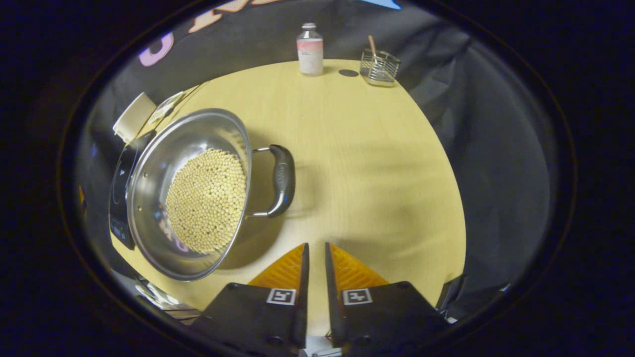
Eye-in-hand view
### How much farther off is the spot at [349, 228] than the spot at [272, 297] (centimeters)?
13.0

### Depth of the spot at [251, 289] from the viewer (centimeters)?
6.3

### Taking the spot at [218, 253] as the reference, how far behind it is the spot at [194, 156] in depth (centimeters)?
6.2

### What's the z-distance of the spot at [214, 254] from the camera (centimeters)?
15.6

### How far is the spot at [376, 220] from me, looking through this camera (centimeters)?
19.2

